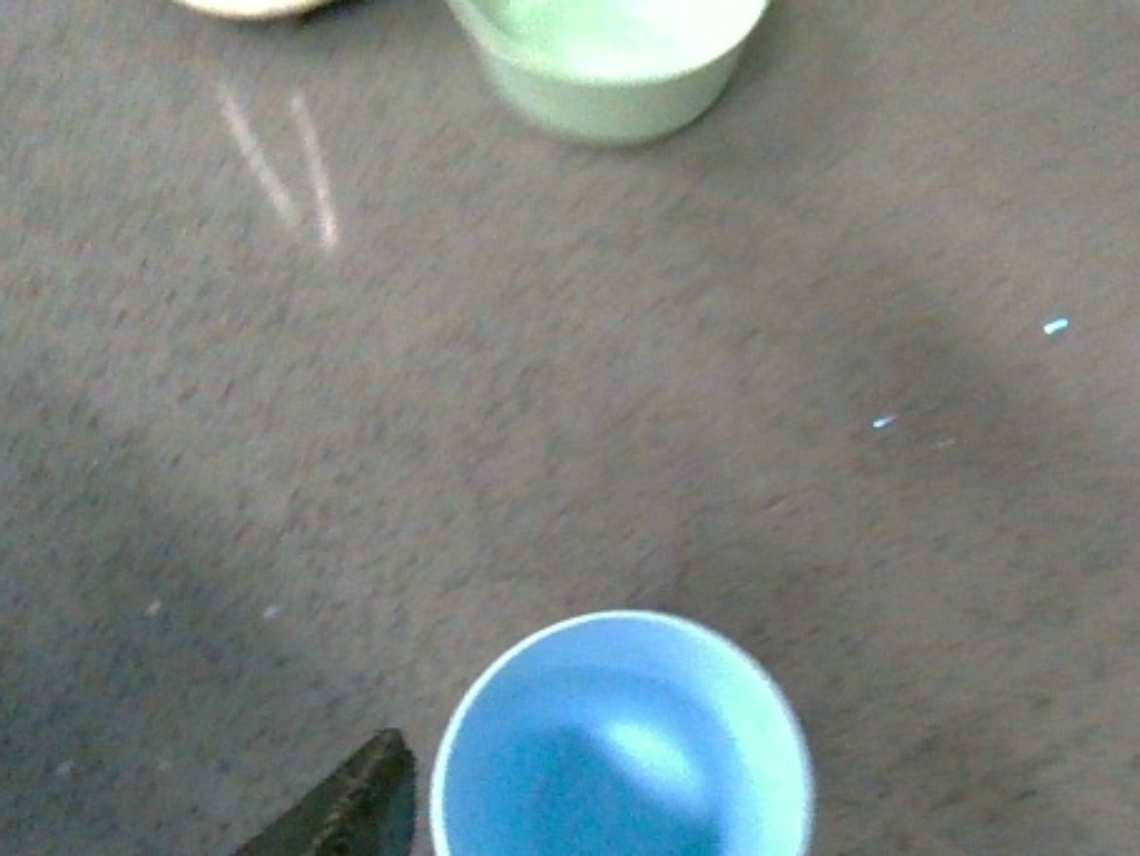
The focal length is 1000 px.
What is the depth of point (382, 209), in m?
0.368
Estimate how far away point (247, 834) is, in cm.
28.0
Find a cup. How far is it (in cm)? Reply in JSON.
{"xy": [623, 799], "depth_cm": 29.0}
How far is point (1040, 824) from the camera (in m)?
0.311
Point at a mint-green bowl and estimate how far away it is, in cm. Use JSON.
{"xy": [606, 21], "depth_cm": 41.9}
